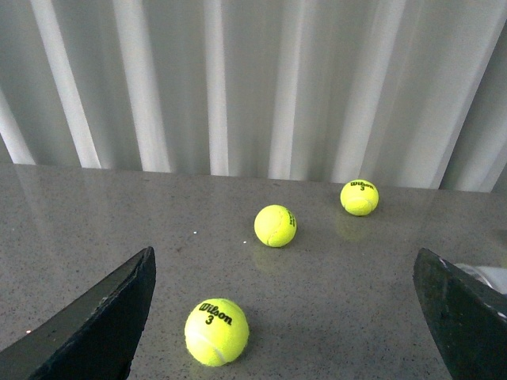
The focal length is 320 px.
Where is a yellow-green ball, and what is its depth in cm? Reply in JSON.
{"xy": [360, 193], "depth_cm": 57.4}
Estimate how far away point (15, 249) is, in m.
0.473
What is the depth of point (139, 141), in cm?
68.1
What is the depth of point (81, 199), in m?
0.601
